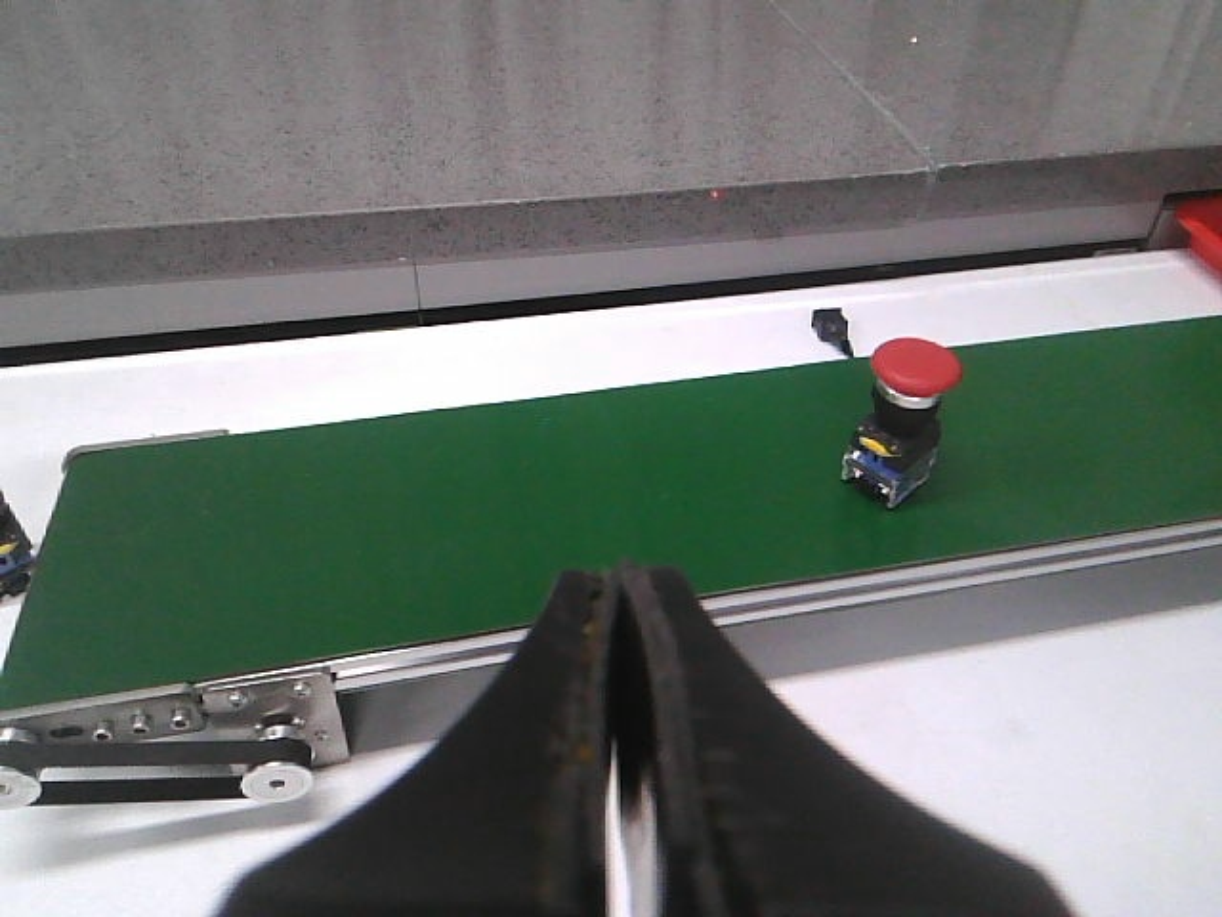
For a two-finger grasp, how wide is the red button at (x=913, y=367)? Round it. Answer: 4 cm.
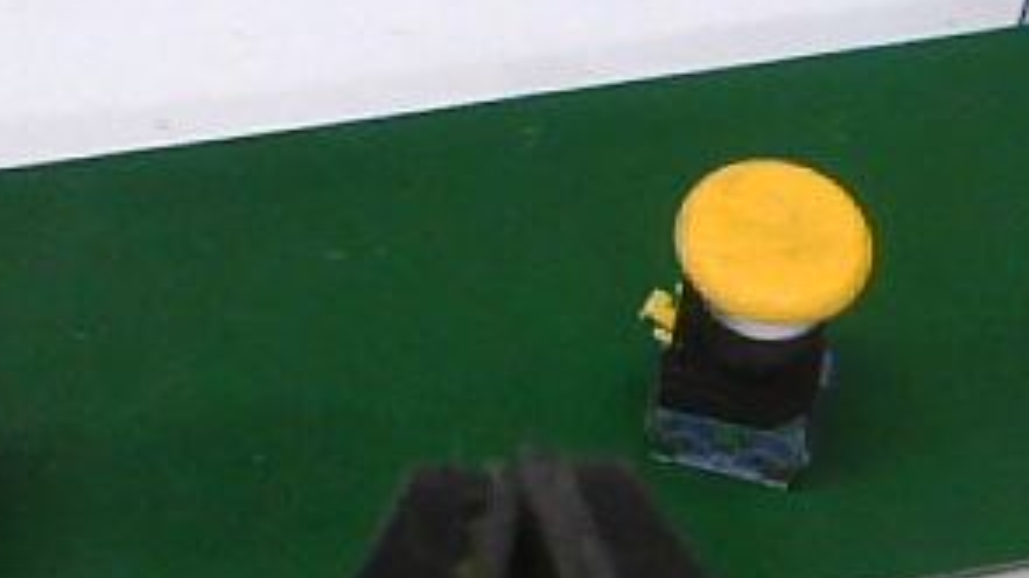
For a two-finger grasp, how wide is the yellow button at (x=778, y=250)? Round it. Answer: 4 cm.
